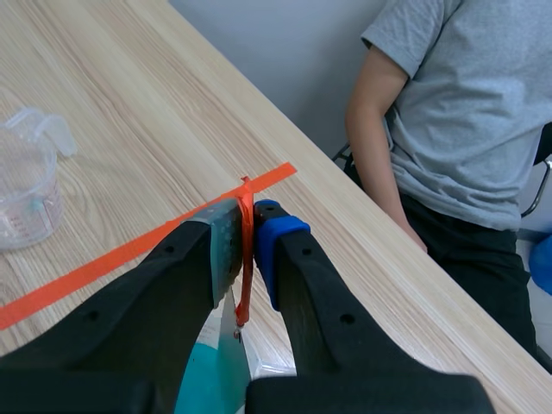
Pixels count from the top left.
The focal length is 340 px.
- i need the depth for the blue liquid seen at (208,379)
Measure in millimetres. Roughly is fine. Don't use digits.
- Two hundred eighty-four millimetres
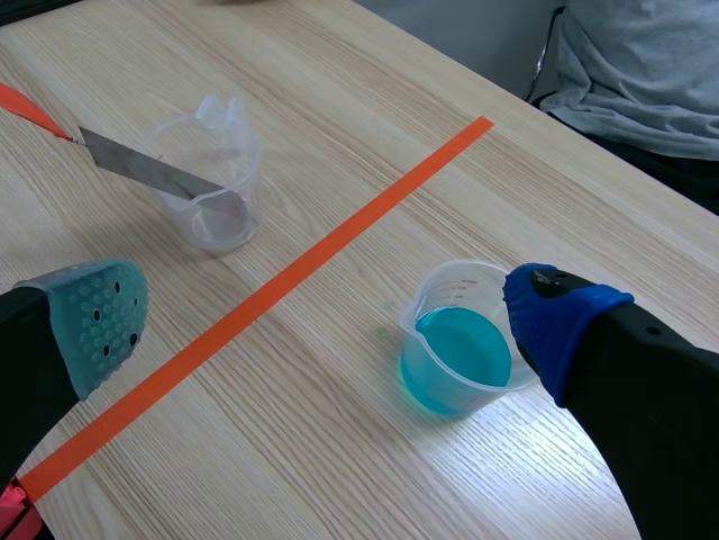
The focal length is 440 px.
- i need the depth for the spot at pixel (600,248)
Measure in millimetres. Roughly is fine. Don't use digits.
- Four hundred twenty-four millimetres
